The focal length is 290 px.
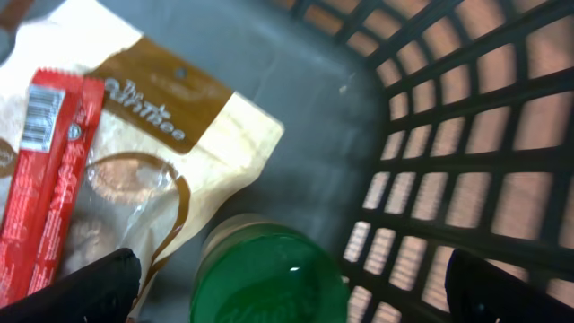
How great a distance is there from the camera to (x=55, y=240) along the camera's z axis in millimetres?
138

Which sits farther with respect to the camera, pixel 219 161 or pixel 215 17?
pixel 215 17

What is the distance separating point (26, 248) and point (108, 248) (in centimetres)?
3.3

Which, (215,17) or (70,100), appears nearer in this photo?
(70,100)

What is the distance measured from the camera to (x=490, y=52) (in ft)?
0.458

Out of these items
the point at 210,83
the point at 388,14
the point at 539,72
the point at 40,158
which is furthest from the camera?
the point at 210,83

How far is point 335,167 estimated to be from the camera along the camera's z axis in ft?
0.694

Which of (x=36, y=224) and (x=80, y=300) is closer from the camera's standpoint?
(x=80, y=300)

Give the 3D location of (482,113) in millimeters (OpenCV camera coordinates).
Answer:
(94, -24, 140)

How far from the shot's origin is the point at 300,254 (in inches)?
4.27

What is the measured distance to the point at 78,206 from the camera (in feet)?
0.498

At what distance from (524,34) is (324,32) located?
116 millimetres

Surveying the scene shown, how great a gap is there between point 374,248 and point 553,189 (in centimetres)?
9.1

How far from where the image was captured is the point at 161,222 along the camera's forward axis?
16.7cm

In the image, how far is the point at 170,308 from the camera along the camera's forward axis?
0.181 metres

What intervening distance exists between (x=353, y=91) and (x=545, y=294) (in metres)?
0.176

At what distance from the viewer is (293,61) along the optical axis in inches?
8.36

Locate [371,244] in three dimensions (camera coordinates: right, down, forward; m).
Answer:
(0.050, 0.049, 0.173)

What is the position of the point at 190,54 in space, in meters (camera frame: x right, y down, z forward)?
(-0.066, -0.073, 0.196)

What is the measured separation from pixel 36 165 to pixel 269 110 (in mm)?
133

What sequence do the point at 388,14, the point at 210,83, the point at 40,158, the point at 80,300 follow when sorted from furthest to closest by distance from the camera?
the point at 210,83 > the point at 388,14 > the point at 40,158 > the point at 80,300

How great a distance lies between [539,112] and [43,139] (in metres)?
0.221

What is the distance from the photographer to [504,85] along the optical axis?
13.2 centimetres
